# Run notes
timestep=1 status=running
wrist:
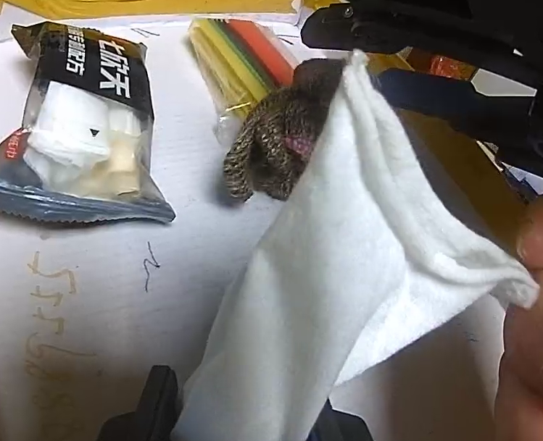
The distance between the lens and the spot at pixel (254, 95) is 214mm.
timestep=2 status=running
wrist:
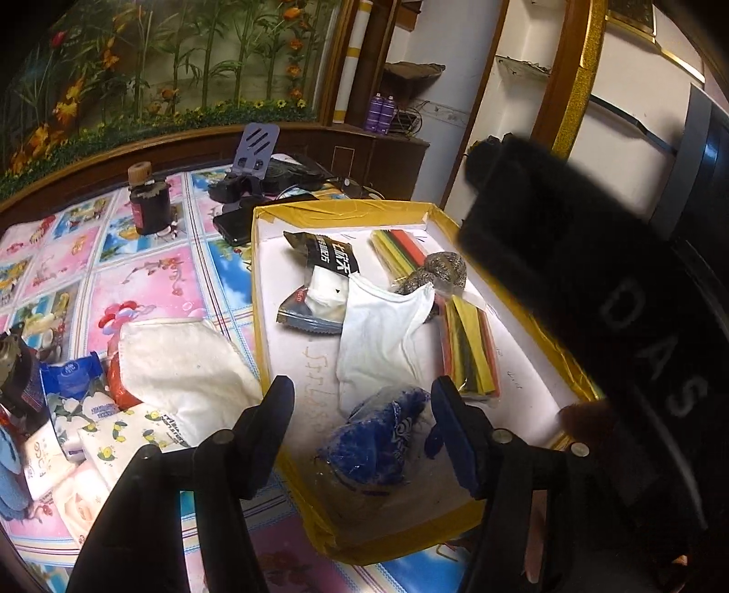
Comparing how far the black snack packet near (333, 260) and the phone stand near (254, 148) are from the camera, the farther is the phone stand.
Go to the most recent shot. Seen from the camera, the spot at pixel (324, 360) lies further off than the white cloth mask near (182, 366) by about 56mm.
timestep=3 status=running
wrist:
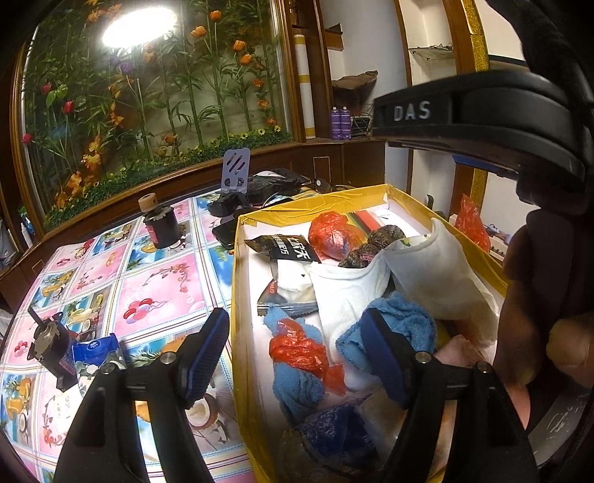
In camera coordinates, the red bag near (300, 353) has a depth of 138mm.
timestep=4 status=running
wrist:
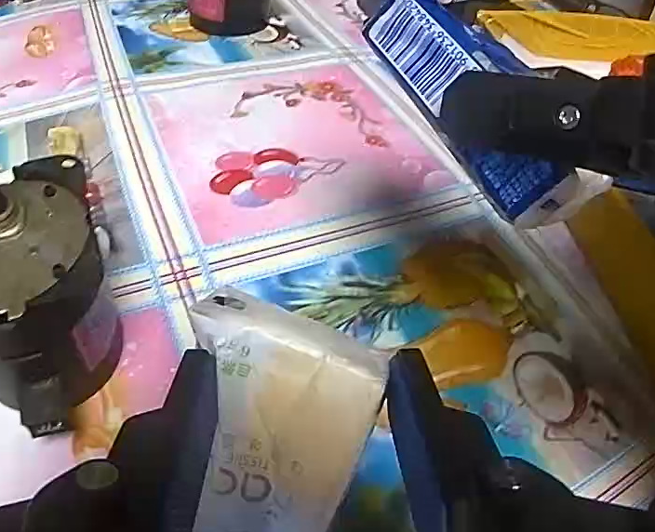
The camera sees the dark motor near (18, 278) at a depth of 140mm.
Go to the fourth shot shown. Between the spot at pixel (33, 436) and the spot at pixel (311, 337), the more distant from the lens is the spot at pixel (33, 436).
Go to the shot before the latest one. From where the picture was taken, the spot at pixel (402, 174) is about 1418mm away.
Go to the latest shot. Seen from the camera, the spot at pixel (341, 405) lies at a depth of 122mm.
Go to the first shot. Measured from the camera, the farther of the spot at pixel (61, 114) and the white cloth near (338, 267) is the spot at pixel (61, 114).
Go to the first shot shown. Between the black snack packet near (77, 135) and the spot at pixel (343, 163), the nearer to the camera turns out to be the spot at pixel (343, 163).
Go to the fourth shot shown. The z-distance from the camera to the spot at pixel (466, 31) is 144mm.
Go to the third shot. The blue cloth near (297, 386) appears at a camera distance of 121mm.
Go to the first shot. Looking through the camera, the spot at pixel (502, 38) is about 88mm away.
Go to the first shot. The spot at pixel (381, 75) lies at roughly 202mm from the camera.
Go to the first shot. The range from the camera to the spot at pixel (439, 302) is 84mm.
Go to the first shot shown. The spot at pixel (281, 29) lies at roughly 297mm from the camera.
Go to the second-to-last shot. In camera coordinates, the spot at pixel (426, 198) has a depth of 1226mm.
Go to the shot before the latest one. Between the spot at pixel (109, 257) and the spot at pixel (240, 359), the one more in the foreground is the spot at pixel (240, 359).
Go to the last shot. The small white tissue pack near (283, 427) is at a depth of 125mm.
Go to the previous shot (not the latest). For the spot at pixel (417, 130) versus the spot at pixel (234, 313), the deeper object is the spot at pixel (234, 313).
